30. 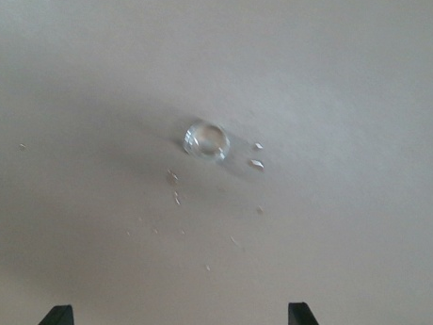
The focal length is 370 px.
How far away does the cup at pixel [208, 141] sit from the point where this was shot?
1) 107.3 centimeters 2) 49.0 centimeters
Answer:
2
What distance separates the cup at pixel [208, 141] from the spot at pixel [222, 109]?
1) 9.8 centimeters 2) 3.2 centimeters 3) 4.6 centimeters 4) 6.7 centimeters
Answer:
3
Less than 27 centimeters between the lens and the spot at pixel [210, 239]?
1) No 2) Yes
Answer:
1
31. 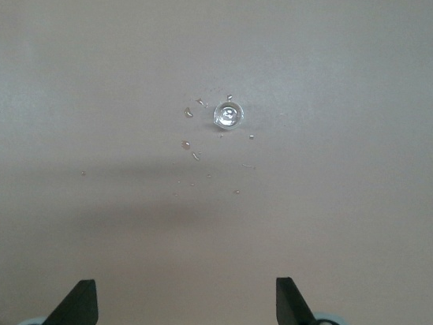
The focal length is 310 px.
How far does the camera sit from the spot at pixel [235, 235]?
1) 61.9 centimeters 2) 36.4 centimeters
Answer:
1
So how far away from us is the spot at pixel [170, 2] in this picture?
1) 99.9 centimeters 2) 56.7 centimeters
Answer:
2
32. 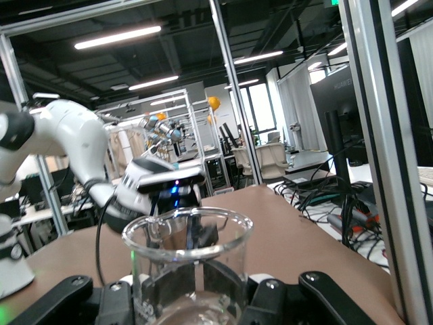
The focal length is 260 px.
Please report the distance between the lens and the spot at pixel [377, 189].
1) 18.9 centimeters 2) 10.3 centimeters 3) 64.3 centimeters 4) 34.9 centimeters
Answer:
4
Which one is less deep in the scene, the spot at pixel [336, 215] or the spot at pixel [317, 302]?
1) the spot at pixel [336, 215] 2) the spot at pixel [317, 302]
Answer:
2
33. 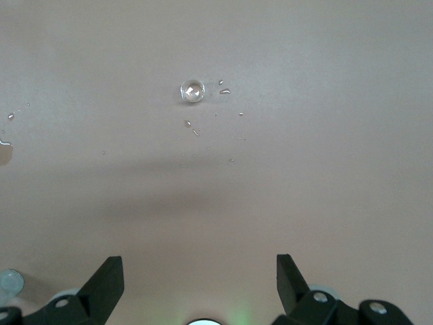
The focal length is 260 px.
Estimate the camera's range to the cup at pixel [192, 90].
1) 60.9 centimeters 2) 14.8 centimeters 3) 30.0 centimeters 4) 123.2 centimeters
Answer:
1
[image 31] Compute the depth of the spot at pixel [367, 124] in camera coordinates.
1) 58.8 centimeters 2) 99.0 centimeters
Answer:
1
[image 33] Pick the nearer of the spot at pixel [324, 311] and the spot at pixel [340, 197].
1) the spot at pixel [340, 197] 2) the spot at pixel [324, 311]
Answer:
2
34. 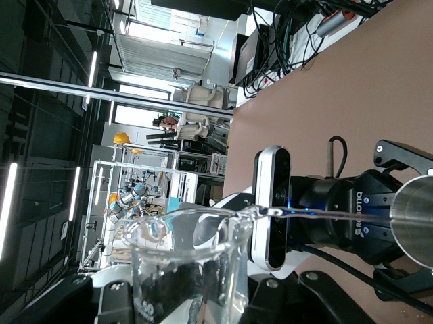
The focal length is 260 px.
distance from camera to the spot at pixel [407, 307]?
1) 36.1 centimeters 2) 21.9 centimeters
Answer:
1
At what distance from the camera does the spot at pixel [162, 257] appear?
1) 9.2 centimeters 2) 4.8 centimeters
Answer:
1
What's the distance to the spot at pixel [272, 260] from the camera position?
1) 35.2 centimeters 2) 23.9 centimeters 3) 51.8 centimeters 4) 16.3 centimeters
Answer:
2
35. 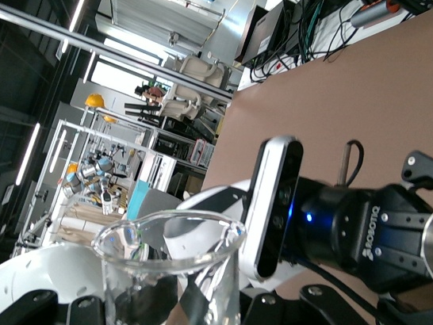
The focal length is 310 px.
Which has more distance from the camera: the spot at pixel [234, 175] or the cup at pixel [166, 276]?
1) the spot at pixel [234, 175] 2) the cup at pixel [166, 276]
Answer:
1
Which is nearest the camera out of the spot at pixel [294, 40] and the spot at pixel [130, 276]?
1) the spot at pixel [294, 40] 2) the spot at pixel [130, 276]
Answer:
2
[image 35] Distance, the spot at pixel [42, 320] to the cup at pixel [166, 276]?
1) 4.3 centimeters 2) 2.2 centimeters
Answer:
1
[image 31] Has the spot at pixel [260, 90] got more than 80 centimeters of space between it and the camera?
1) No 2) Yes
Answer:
1
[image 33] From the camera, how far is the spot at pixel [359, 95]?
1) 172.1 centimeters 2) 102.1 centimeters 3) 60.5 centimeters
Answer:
3
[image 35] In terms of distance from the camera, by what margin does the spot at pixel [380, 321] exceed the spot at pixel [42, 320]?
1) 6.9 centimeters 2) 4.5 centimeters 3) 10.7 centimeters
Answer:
3
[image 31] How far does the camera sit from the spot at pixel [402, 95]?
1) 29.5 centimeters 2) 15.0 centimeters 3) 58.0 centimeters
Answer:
3
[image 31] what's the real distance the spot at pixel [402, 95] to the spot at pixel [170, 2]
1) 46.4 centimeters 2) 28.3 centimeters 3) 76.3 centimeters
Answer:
1
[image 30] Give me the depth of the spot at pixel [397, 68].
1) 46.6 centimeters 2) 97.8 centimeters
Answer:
1
